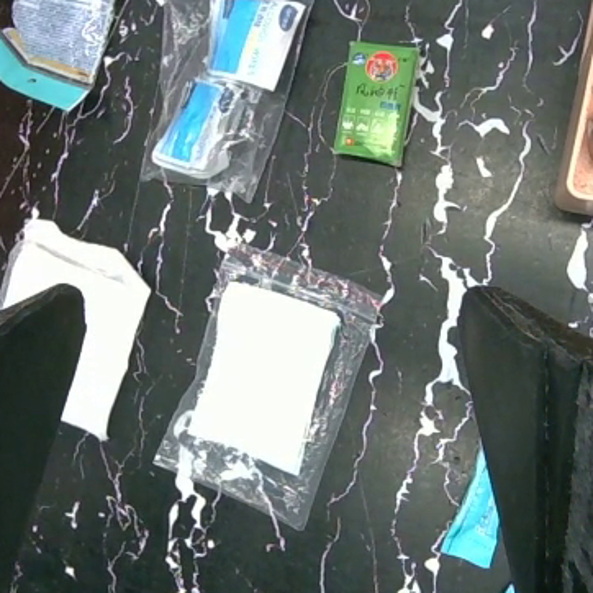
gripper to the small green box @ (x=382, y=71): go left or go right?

Right

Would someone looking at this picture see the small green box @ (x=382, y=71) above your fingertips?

Yes

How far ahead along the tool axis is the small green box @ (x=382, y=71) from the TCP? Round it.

About 0.18 metres

